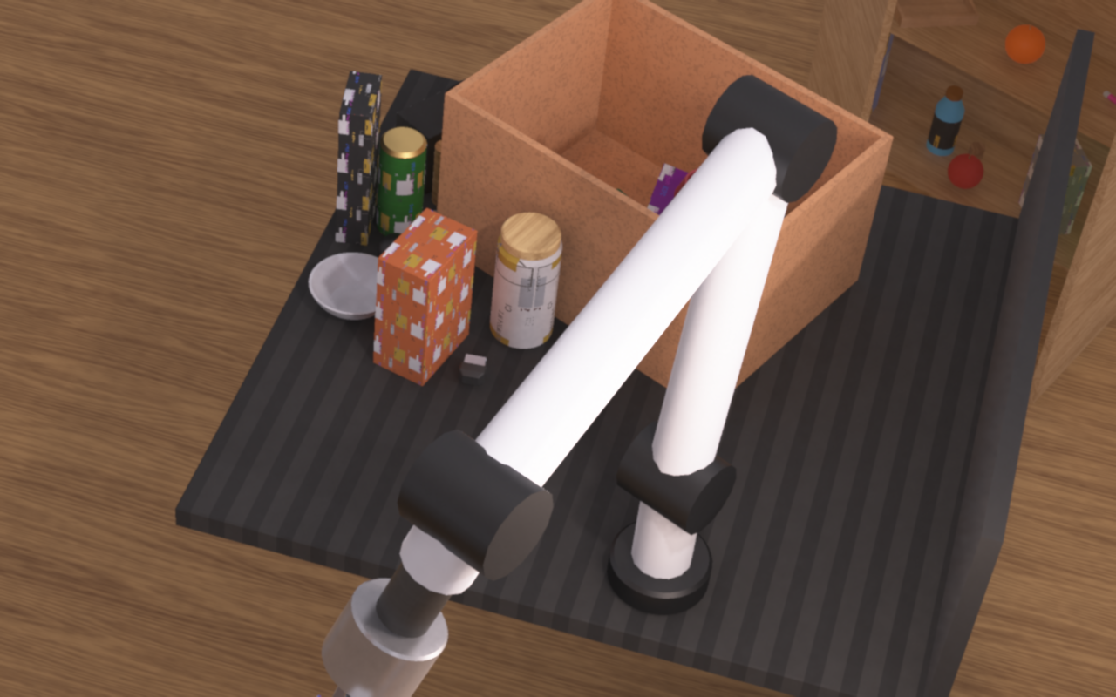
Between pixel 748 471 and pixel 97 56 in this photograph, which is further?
pixel 97 56

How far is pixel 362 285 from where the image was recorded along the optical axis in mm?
2603

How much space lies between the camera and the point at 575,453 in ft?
8.057

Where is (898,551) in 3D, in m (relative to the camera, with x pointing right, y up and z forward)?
(0.358, -0.213, 2.399)

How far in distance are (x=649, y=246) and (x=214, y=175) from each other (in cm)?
221.6

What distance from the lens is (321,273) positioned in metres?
2.585

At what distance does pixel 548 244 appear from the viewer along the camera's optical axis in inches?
96.92

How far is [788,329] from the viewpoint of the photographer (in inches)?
101.86

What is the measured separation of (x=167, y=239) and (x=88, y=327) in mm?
242

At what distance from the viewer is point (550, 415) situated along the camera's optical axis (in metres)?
1.750

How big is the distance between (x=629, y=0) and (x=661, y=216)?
0.840m

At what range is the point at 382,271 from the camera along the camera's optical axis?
242.1cm

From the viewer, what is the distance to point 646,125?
277.4 centimetres

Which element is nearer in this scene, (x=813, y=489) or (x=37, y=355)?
(x=813, y=489)

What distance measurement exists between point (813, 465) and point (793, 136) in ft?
2.069

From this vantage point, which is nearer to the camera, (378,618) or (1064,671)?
(378,618)

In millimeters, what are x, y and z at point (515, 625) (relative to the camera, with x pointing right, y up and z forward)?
(-62, -405, 3327)
